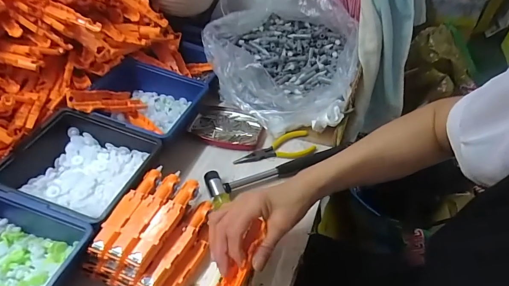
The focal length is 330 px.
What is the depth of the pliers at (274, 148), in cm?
50.5
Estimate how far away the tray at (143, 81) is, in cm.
53.1
